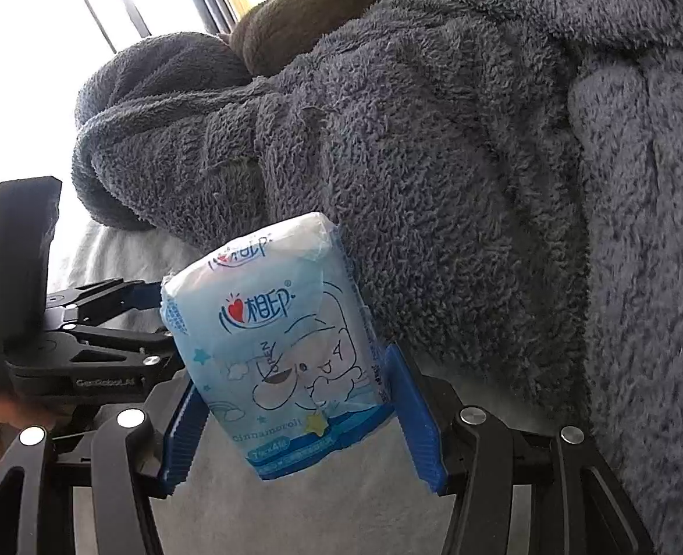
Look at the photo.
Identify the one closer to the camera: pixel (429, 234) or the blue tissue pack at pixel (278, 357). The blue tissue pack at pixel (278, 357).
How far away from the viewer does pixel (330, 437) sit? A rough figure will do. 10 centimetres.
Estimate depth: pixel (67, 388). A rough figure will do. 13 centimetres.
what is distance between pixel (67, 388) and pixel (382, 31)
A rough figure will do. 29 centimetres.
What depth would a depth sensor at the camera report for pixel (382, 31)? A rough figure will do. 20 centimetres.
